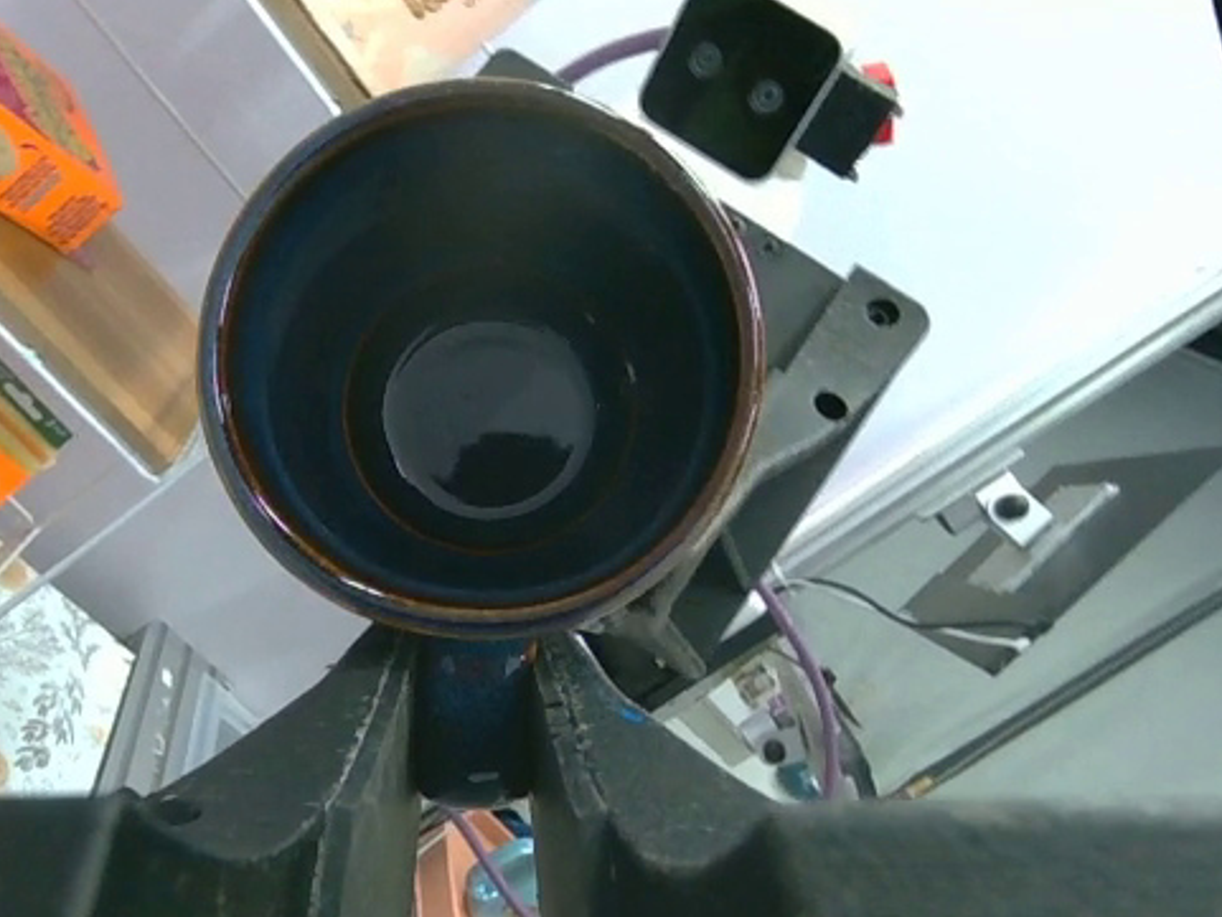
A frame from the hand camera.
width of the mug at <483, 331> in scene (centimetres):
6
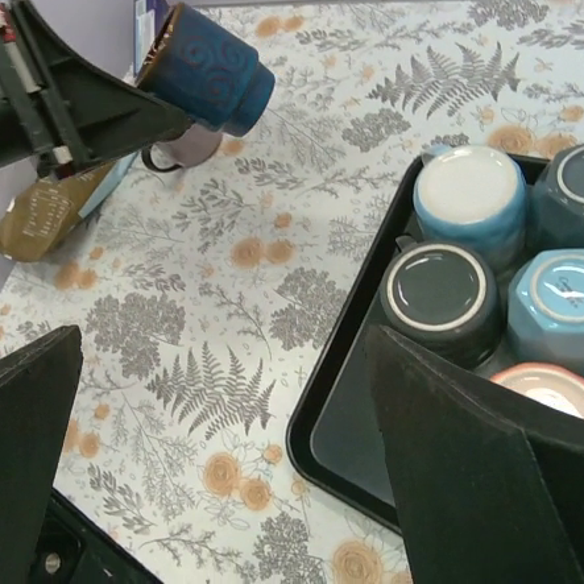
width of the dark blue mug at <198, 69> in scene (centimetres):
6
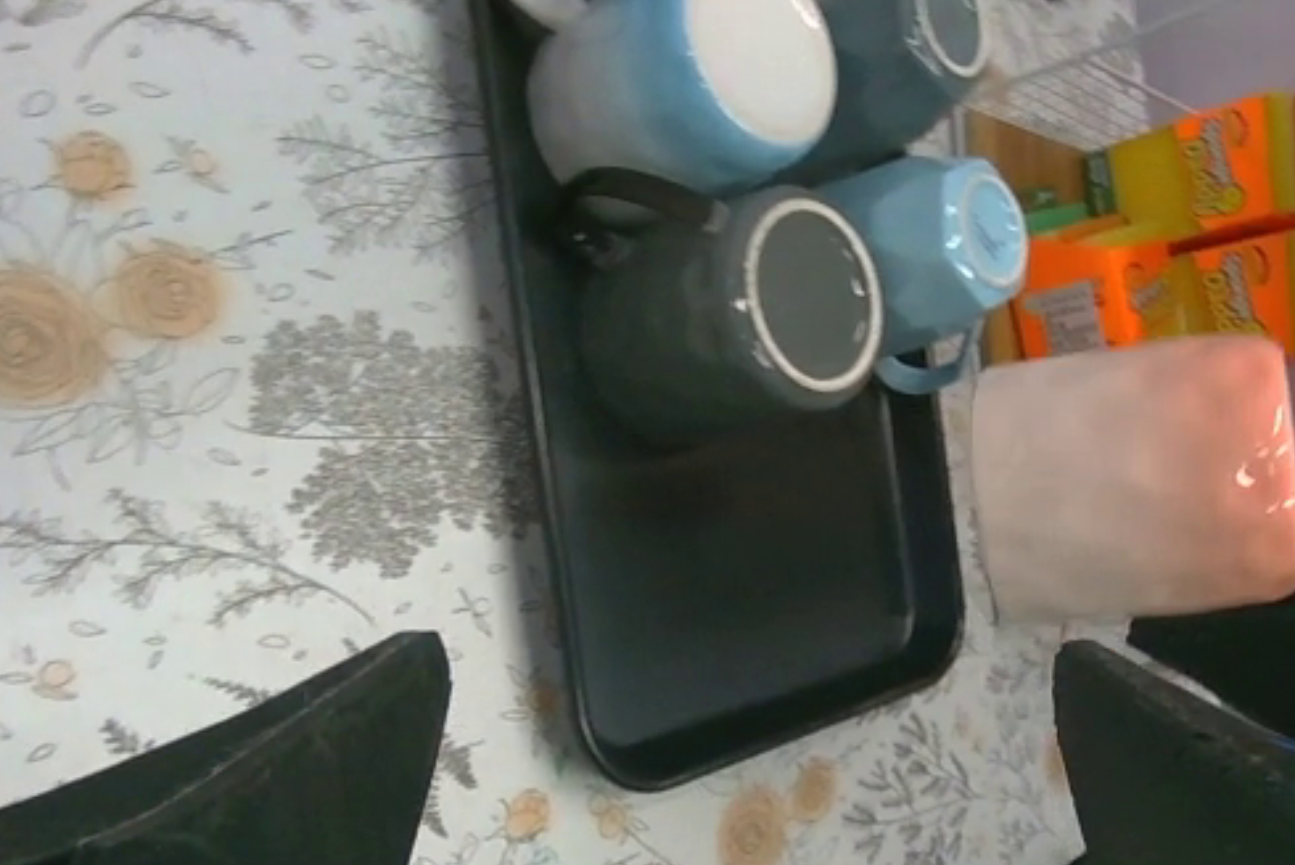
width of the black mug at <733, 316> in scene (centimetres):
8
